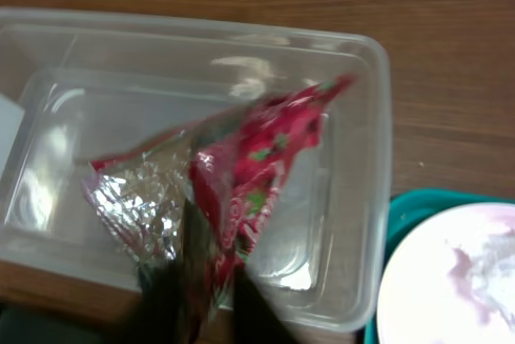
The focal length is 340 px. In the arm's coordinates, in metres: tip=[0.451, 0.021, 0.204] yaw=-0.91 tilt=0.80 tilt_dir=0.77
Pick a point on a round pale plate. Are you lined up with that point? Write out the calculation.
Round pale plate: at (427, 315)
Going straight down, the gripper lands at: (232, 277)
Gap right in the image ≈ 0.148 m
Gap up in the image ≈ -0.026 m
Image right, in the arm's axes = (cos(yaw), sin(yaw)) = (cos(-0.91), sin(-0.91)) = (0.614, -0.790)
Image up, in the arm's axes = (-sin(yaw), cos(yaw)) = (0.790, 0.614)
Move = gap right * image right + gap up * image up = 0.148 * (0.614, -0.790) + (-0.026) * (0.790, 0.614) = (0.070, -0.133) m
Target = tip + move = (0.451, 0.021) + (0.070, -0.133) = (0.521, -0.112) m
Distance to move = sqrt(0.070^2 + (-0.133)^2) = 0.150 m
Lined up (within 0.02 m)? 0.150 >= 0.02, so no
